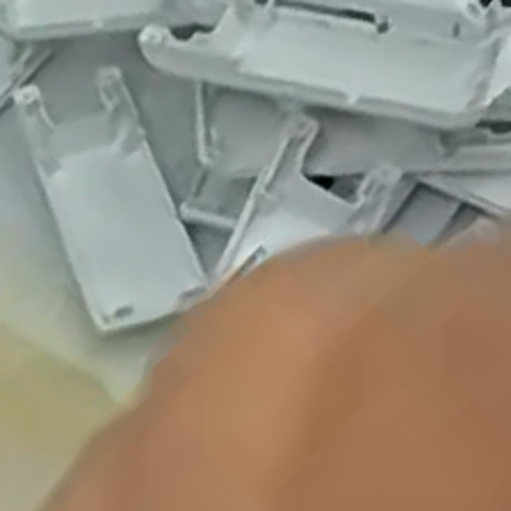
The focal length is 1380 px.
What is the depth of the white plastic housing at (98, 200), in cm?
46.3
